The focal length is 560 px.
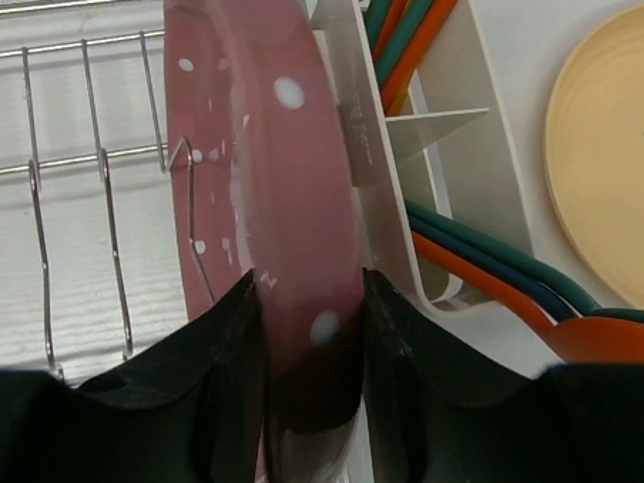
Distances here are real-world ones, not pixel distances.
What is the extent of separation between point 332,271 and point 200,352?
33mm

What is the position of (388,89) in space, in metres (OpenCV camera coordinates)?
(0.025, -0.059, 0.213)

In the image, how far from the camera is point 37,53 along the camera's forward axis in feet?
0.971

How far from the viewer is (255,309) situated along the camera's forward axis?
0.110 m

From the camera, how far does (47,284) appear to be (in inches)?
11.19

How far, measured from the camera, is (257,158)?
0.354ft

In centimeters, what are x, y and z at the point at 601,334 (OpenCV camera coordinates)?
(6.5, 2.1, 13.2)

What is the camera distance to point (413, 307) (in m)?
0.114

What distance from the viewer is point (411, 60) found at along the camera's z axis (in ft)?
0.673

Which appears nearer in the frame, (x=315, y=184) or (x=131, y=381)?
(x=131, y=381)

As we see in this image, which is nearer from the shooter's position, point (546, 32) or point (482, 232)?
point (482, 232)

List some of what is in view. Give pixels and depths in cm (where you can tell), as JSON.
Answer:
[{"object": "dark-pink dotted plate", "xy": [268, 148], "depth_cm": 10.8}, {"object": "white utensil cup", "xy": [411, 170]}]

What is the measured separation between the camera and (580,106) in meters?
0.332

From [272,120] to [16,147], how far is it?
23.8cm

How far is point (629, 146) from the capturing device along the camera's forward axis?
33.5cm

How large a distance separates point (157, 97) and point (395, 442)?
0.262 metres

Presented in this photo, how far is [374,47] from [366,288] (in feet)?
0.380

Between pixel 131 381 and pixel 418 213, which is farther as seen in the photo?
pixel 418 213
